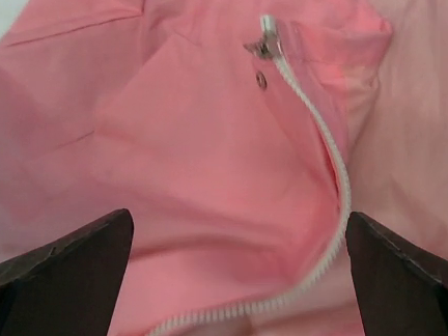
The jacket at [171, 131] is how far from the camera?

about 10.6 inches

How far is pixel [190, 263] from me, looking through this camera?

about 9.3 inches

Pixel [88, 45] or pixel [38, 217]: which one is farther away from the camera?

pixel [88, 45]

The jacket at [171, 131] from pixel [88, 45], distance?

about 3.7 inches

